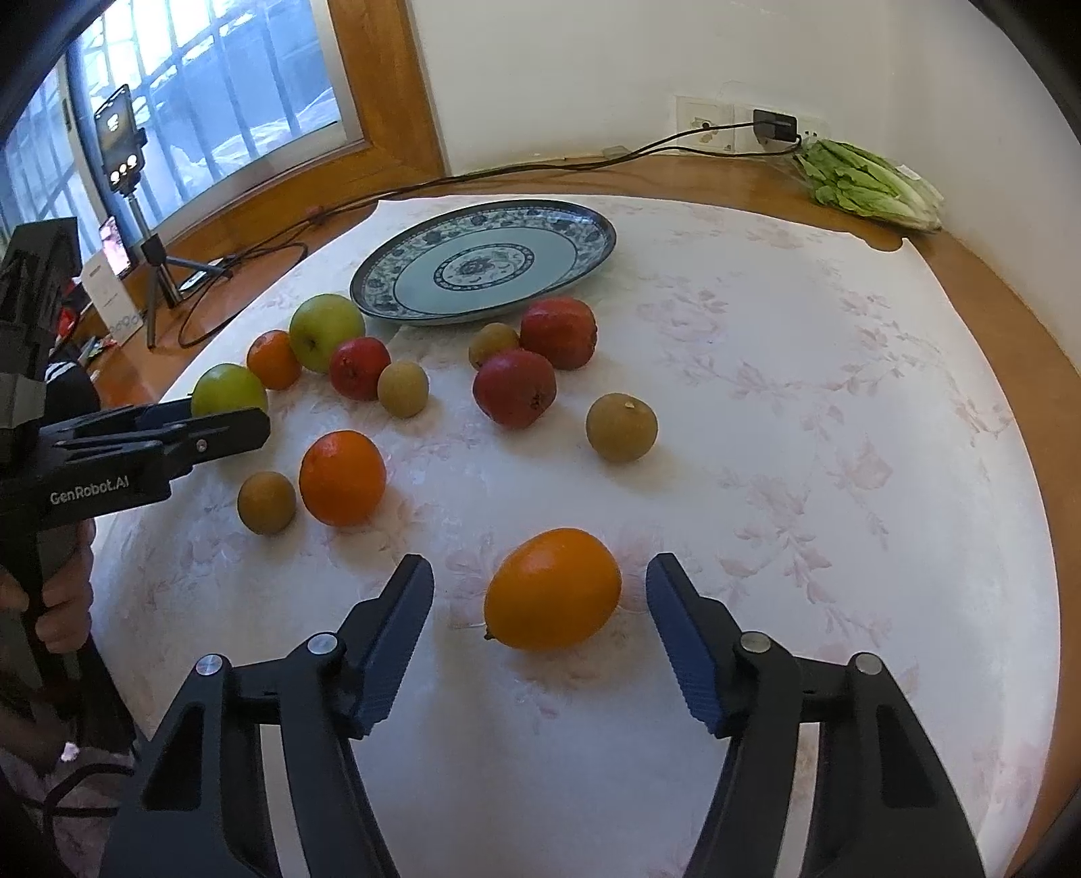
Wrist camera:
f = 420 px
How wide is the oval orange fruit @ (553, 592) where the fingers would close on it?
(a) 0.035 m
(b) 0.074 m
Answer: a
Report the point-to-point distance between the oval orange fruit @ (553, 592) and the green apple @ (328, 318).
(a) 0.304 m
(b) 0.177 m
Answer: b
How far is the oval orange fruit @ (553, 592) from me, looking through this camera?
(a) 0.100 m
(b) 0.056 m
Answer: a
What's the camera's distance to the plate @ (471, 263)?
(a) 0.259 m
(b) 0.542 m
(c) 0.179 m
(d) 0.374 m
Answer: a
Camera-to-green apple @ (328, 318) range?
(a) 0.340 m
(b) 0.187 m
Answer: b
